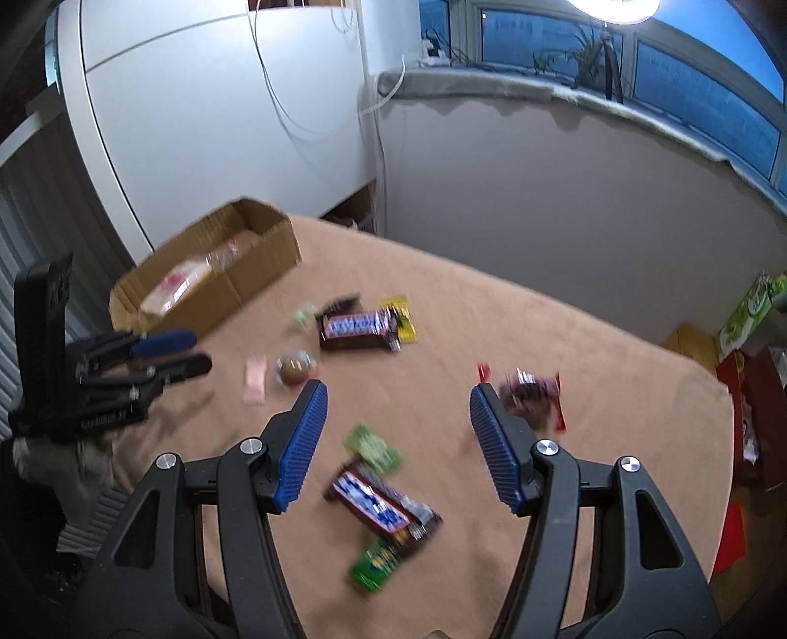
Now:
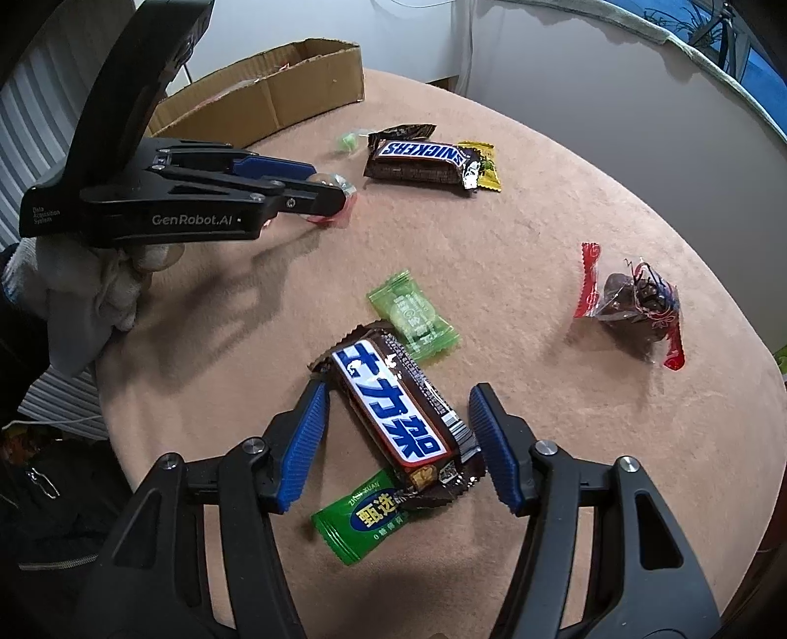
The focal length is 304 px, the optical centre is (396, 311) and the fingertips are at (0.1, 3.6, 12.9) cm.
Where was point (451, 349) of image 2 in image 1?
[401, 465]
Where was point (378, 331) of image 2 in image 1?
[353, 463]
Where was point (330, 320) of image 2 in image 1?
[326, 462]
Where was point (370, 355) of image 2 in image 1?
[352, 479]
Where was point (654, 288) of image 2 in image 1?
[530, 387]
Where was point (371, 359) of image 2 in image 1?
[354, 481]
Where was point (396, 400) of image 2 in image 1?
[374, 500]
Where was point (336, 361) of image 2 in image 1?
[335, 488]
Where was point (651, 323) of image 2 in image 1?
[533, 411]
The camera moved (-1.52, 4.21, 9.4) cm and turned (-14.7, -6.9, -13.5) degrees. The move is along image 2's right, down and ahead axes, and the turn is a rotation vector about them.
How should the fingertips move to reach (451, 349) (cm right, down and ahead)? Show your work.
Same point in image 1: (401, 465)
Lens distortion: too large to triangulate
Depth ≈ 13.6 cm
Right of the camera = (x − centre x) × depth ÷ focal length = (451 − 396) × 13.6 ÷ 304 = 2.5 cm
Down from the camera = (y − centre y) × depth ÷ focal length = (349 − 311) × 13.6 ÷ 304 = 1.7 cm
From the fingertips = (right, down, depth) − fingertips = (2.5, 1.7, 13.6) − (0.1, 3.6, 12.9) = (2.4, -1.9, 0.7) cm
Would closing now pinch that exact spot? maybe
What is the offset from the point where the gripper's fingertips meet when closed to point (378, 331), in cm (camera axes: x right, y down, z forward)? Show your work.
Same point in image 1: (353, 463)
Lens distortion: too large to triangulate
Depth ≈ 12.9 cm
Right of the camera = (x − centre x) × depth ÷ focal length = (378 − 396) × 12.9 ÷ 304 = -0.8 cm
Down from the camera = (y − centre y) × depth ÷ focal length = (331 − 311) × 12.9 ÷ 304 = 0.8 cm
From the fingertips = (right, down, depth) − fingertips = (-0.8, 0.8, 12.9) − (0.1, 3.6, 12.9) = (-0.9, -2.8, 0.0) cm
Would closing now pinch that exact spot? no
